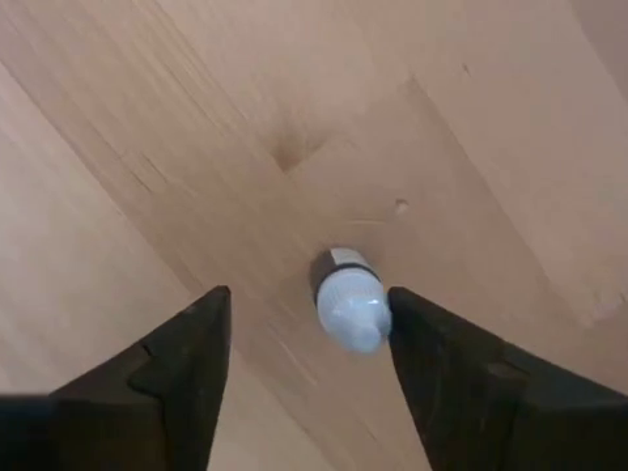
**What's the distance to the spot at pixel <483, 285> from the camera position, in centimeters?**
13.3 cm

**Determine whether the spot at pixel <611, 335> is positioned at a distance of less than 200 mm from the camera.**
yes

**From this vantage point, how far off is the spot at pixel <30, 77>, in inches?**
4.4 in

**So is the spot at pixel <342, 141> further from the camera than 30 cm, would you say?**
no

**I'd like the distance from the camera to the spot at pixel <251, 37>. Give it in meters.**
0.116 m

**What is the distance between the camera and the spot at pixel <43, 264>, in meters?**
0.120 m

